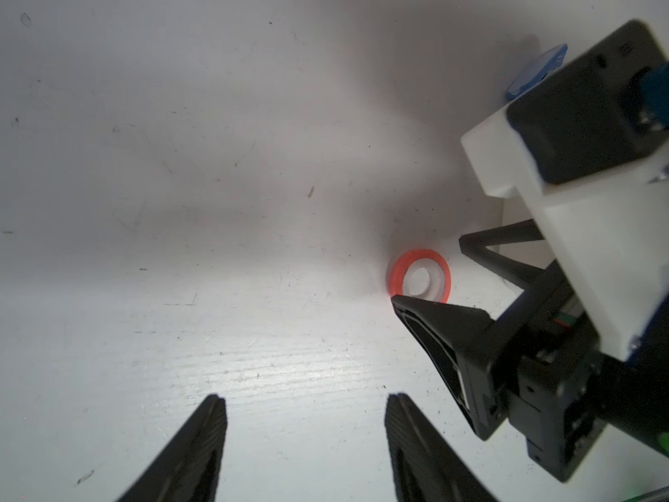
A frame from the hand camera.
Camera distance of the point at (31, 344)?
about 0.13m
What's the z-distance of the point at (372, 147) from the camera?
about 0.20m
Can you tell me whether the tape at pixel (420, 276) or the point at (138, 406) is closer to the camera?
the point at (138, 406)
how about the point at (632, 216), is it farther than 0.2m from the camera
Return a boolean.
false
